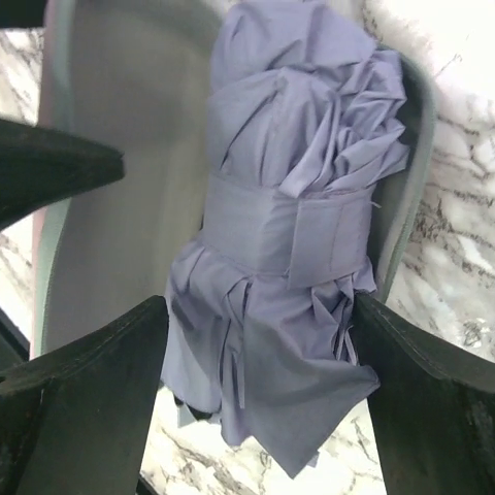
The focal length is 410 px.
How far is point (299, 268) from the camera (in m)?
0.126
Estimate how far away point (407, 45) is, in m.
0.146
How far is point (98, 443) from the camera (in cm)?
9.1
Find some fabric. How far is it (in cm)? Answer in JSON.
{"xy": [304, 129], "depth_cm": 11.3}
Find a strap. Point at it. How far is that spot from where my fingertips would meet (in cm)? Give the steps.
Where the fingertips would meet: at (259, 303), depth ≈ 14.9 cm
Strap: at (308, 239), depth ≈ 12.4 cm
Forward = object depth - fingertip depth = 12.4 - 14.9 = -2.5 cm
Right of the fingertips ≈ 1.6 cm
Down from the fingertips ≈ -2.3 cm
Straight-line distance = √(forward² + right² + down²) = √((-2.5)² + 1.6² + (-2.3)²) = 3.8 cm
